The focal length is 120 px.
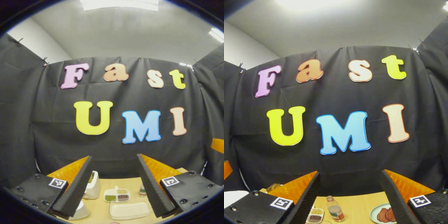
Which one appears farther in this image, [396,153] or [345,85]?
[345,85]

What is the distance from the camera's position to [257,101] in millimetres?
930

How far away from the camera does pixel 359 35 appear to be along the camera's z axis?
1807 mm

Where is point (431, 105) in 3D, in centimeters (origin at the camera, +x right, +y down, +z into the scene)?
(76.5, -7.6, 76.3)

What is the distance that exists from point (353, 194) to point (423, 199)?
0.921 m

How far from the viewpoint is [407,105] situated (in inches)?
32.40

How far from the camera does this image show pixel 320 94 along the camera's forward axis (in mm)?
917

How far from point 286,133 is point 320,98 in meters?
0.396

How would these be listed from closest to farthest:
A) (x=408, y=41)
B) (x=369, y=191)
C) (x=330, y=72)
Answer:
(x=369, y=191)
(x=330, y=72)
(x=408, y=41)

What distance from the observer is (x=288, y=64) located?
1.023 m

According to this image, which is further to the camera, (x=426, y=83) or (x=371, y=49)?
(x=371, y=49)

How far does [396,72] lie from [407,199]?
42.66 inches

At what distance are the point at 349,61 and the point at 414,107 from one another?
0.701 meters

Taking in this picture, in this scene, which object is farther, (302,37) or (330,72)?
(302,37)

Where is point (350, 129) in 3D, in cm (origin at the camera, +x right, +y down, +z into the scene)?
(9.7, 13.7, 83.1)

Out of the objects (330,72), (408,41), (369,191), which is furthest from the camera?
(408,41)

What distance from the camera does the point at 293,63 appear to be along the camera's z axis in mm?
1022

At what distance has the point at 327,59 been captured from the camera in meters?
1.007

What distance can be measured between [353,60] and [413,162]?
42.22 inches

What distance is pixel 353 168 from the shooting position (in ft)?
2.499

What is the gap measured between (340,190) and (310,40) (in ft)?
8.421

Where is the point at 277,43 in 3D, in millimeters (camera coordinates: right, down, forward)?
(-1220, -1572, 1854)

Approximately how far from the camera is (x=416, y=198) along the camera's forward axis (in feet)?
0.168
